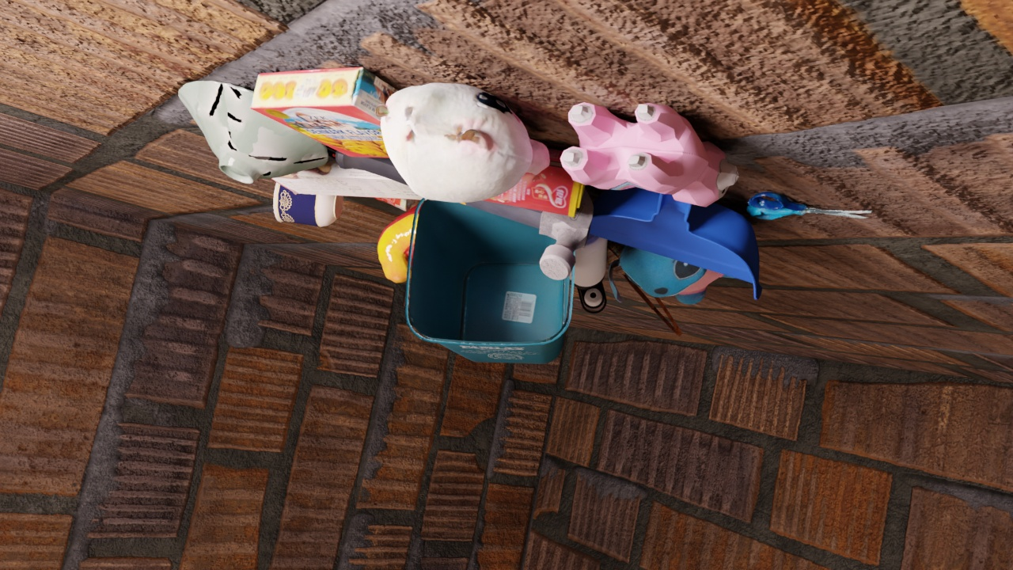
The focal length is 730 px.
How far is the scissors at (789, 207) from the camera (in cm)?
77.4
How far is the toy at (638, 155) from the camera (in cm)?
63.4
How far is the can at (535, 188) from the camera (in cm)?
77.0
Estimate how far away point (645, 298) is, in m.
1.117
